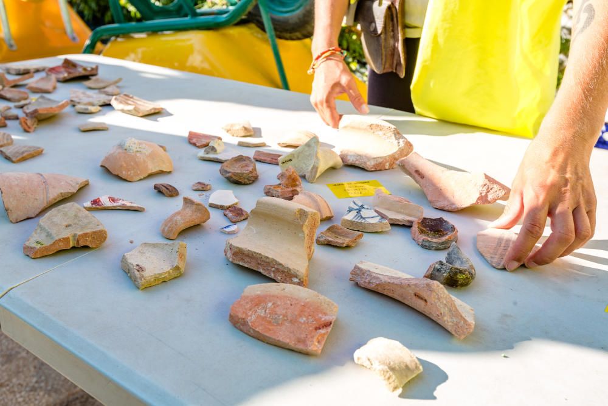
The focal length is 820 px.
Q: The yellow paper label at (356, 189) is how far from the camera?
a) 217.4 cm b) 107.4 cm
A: b)
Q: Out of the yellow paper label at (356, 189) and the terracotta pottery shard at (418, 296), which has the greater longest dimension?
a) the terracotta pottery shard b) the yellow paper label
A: a)
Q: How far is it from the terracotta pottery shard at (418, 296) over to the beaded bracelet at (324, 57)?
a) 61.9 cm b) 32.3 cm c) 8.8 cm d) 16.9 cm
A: a)
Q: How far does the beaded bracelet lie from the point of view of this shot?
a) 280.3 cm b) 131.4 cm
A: b)
